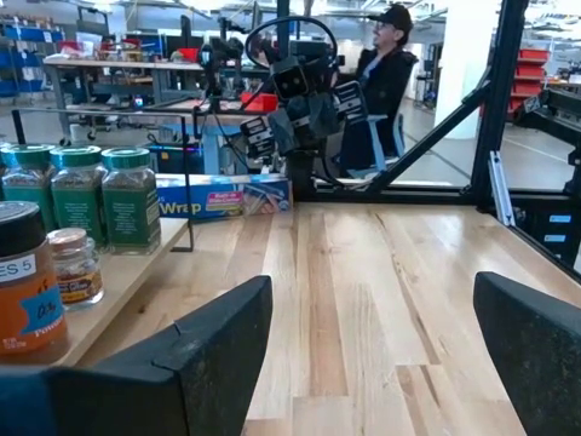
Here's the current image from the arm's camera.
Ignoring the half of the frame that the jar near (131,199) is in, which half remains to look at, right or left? right
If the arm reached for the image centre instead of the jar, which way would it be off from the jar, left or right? right
